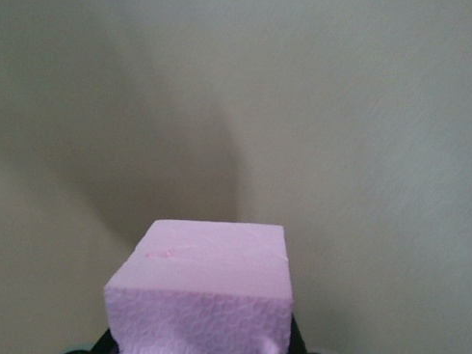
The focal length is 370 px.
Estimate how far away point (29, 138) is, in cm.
22.5
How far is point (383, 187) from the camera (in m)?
0.214
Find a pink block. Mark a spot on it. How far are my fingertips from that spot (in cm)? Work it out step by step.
Where the fingertips would meet: at (207, 337), depth ≈ 16.4 cm
Pink block: at (199, 300), depth ≈ 11.8 cm
Ahead = object depth - fingertip depth = 11.8 - 16.4 = -4.6 cm
Right of the fingertips ≈ 0.0 cm
Down from the fingertips ≈ -2.9 cm
Distance = sqrt(ahead^2 + right^2 + down^2) = sqrt((-4.6)^2 + 0.0^2 + (-2.9)^2) = 5.4 cm
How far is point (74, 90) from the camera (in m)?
0.215
